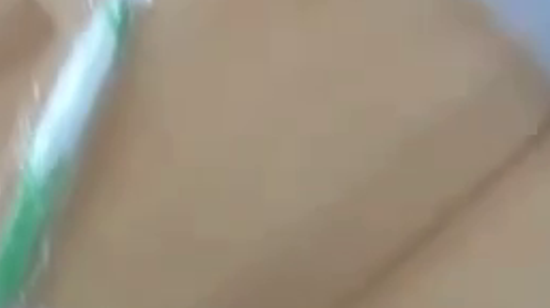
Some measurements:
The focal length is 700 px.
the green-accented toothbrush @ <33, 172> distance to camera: 24.1 centimetres
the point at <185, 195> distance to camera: 23.3 centimetres
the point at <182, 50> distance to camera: 24.8 centimetres
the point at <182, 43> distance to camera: 24.9 centimetres
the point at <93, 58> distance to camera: 24.8 centimetres
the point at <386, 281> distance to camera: 21.4 centimetres
